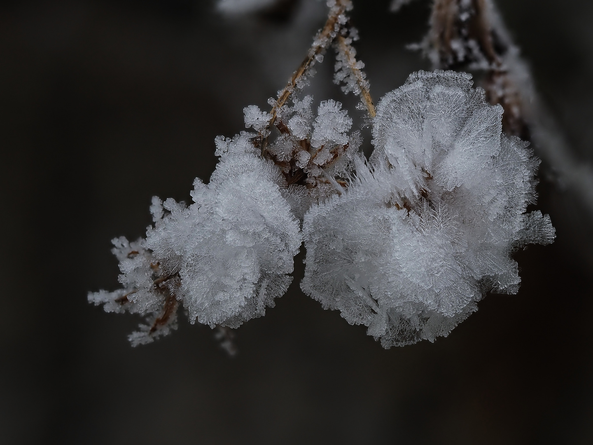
Input: How wide is the feathery ice crystal at pixel <424, 216>, for grasping purposes in cm? Number only.
Output: 1.9
Input: How much does the ice crystal cluster at pixel <345, 216> measure along its longest side in cm? Number only.
Output: 3.4
Input: How much distance separates the camera from the thin brown stem at pixel <358, 74> in cm? Number only.
Output: 4.2
